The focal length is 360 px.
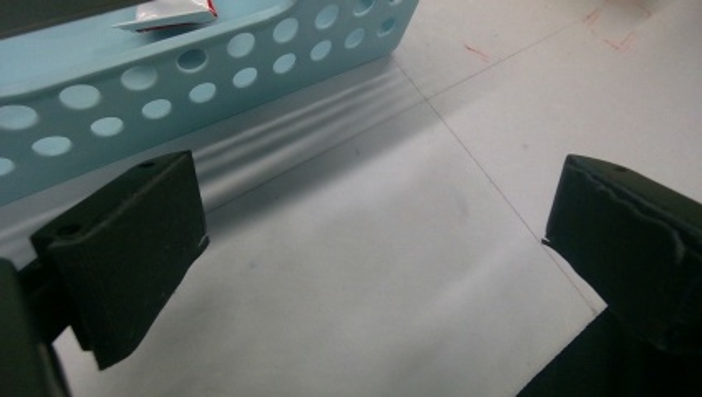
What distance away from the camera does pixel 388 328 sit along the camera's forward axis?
0.121 m

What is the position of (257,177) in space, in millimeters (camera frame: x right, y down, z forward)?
(-35, -8, 133)

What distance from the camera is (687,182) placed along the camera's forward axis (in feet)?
0.538

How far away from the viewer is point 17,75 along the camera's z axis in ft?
0.433

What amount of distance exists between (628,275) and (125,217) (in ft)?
0.301

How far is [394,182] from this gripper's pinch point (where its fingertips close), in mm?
36

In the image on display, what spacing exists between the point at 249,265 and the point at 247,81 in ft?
0.208

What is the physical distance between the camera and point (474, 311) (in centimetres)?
12.7

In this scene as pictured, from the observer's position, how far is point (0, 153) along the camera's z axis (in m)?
0.095

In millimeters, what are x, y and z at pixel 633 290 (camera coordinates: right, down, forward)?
(53, 17, 67)

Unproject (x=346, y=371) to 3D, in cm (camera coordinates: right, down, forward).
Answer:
(-0.1, 5.5, 11.4)

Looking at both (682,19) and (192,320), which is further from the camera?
(682,19)

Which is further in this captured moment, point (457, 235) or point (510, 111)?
point (510, 111)

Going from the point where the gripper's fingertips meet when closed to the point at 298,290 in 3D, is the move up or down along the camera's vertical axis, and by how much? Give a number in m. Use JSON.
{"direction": "down", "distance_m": 0.035}

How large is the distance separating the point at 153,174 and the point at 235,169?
0.207 feet

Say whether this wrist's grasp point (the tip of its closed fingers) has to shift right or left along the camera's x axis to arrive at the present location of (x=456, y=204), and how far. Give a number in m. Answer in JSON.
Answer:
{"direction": "right", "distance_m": 0.037}

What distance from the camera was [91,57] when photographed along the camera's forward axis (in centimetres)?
13.9

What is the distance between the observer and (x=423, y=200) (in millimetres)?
140

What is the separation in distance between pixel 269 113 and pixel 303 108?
0.014 meters

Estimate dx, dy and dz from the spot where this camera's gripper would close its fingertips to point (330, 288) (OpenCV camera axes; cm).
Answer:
(-1.2, 3.5, 1.5)

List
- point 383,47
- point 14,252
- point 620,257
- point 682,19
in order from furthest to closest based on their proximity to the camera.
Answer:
1. point 682,19
2. point 383,47
3. point 14,252
4. point 620,257

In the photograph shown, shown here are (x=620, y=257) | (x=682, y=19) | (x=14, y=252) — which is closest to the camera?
(x=620, y=257)

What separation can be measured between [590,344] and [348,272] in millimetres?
91

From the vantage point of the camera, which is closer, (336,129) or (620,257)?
(620,257)

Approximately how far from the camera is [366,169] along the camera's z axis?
0.142 meters

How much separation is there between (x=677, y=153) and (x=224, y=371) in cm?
21.7

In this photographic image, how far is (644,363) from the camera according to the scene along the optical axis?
4.99 inches
